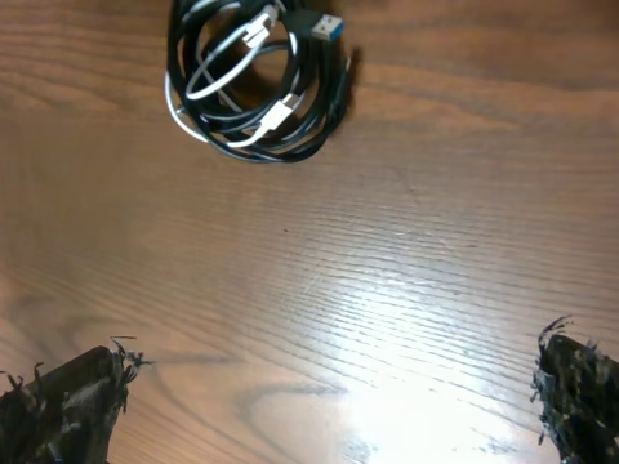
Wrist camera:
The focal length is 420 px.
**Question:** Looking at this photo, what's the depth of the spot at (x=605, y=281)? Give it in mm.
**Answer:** Its depth is about 206 millimetres.

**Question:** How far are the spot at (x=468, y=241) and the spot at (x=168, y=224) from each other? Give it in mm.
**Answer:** Best guess: 223 millimetres.

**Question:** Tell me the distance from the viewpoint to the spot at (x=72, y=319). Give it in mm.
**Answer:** The camera is 408 millimetres from the spot at (x=72, y=319).

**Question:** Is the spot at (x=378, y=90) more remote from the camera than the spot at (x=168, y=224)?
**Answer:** No

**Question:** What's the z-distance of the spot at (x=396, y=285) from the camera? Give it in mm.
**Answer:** Approximately 256 millimetres.

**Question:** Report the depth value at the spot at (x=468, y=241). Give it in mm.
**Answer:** Estimated at 232 millimetres.

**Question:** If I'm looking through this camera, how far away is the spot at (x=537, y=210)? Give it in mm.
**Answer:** I'd say 215 millimetres.

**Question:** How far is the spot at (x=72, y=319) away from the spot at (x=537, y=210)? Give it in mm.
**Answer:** Around 409 millimetres, point to point.

